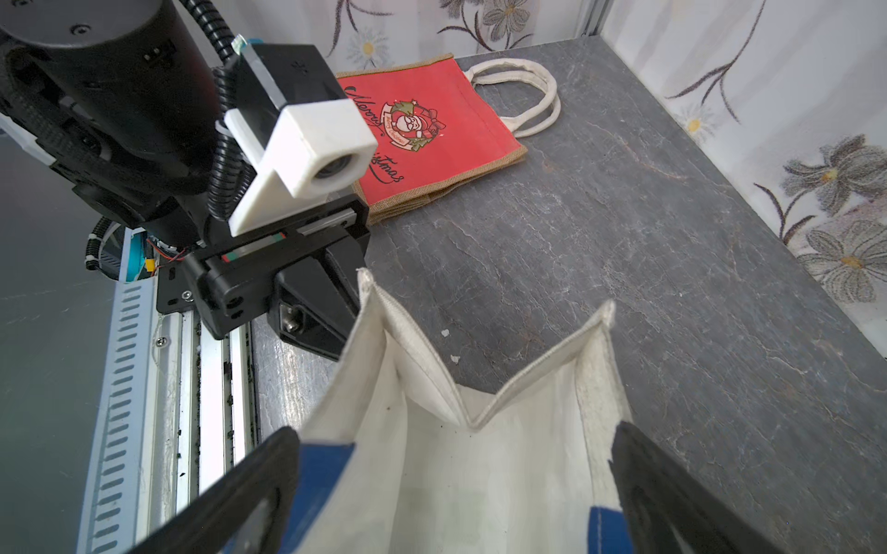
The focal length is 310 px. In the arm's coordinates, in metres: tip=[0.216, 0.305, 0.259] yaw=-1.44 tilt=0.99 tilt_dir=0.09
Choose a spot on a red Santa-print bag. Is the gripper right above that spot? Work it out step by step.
Red Santa-print bag: pixel (445, 139)
Spot straight below the gripper: (436, 457)
Gap right in the image ≈ 0.002 m
Gap up in the image ≈ 0.390 m
Image right, in the arm's axes = (cos(yaw), sin(yaw)) = (cos(-1.44), sin(-1.44)) = (0.130, -0.991)
Image up, in the arm's axes = (-sin(yaw), cos(yaw)) = (0.991, 0.130)
Move = gap right × image right + gap up × image up = 0.002 × (0.130, -0.991) + 0.390 × (0.991, 0.130) = (0.387, 0.049) m
Target = tip + move = (0.216, 0.305) + (0.387, 0.049) = (0.603, 0.354) m
Distance to move = √(0.387² + 0.049²) = 0.390 m
Lined up (within 0.02 m)? 0.390 ≥ 0.02, so no
